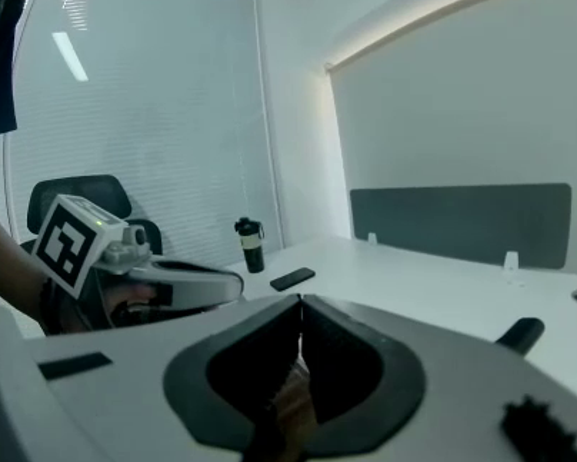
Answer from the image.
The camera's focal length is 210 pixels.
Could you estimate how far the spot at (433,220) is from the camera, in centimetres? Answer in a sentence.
From the lens, the spot at (433,220) is about 65.2 centimetres away.
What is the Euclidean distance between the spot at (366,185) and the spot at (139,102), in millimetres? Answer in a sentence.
The segment joining the spot at (366,185) and the spot at (139,102) has a length of 1133 millimetres.
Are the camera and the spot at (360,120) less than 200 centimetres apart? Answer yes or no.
yes
